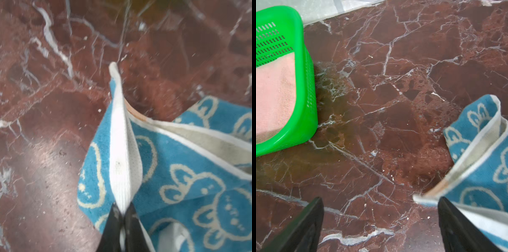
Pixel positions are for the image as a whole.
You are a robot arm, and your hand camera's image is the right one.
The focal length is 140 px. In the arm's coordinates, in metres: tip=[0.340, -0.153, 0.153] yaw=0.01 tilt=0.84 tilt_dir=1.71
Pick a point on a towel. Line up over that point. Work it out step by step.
Towel: at (506, 170)
Where the gripper would land: (392, 193)
Gap right in the picture ≈ 0.156 m
Gap up in the picture ≈ 0.028 m
Picture right, in the arm's axes = (cos(yaw), sin(yaw)) = (cos(0.01), sin(0.01)) = (1.000, 0.010)
Picture up, in the arm's axes = (-sin(yaw), cos(yaw)) = (-0.010, 1.000)
Move = gap right * picture right + gap up * picture up = 0.156 * (1.000, 0.010) + 0.028 * (-0.010, 1.000) = (0.156, 0.030) m
Target = tip + move = (0.340, -0.153) + (0.156, 0.030) = (0.496, -0.123) m
Length of the move = sqrt(0.156^2 + 0.030^2) = 0.159 m
Already lined up (within 0.02 m)? 0.159 >= 0.02, so no
